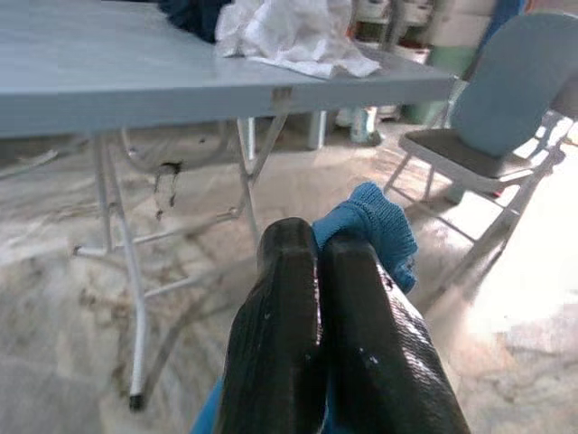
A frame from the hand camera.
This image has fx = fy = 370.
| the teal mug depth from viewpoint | no teal mug visible |
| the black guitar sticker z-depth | not in this picture |
